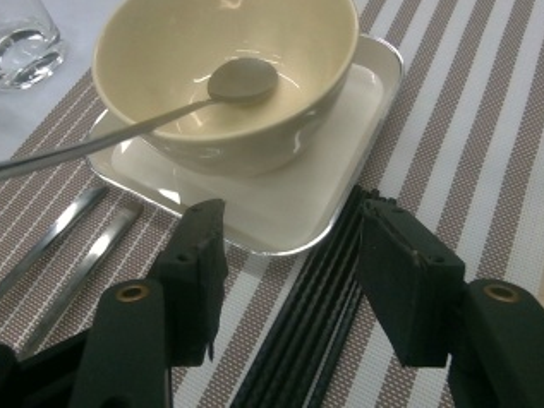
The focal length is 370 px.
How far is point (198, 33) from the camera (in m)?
0.214
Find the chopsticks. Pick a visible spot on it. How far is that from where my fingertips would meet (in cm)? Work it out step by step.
Where the fingertips would meet: pixel (288, 231), depth ≈ 11.2 cm
Chopsticks: pixel (308, 331), depth ≈ 16.9 cm
Forward = object depth − fingertip depth = 16.9 − 11.2 = 5.7 cm
Right of the fingertips ≈ 1.4 cm
Down from the fingertips ≈ 5.0 cm
Distance = √(forward² + right² + down²) = √(5.7² + 1.4² + 5.0²) = 7.7 cm
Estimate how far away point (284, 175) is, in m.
0.207
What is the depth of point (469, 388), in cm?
6.5
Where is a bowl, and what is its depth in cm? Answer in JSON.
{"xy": [237, 136], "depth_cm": 14.0}
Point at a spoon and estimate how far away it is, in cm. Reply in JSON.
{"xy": [157, 122], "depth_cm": 15.0}
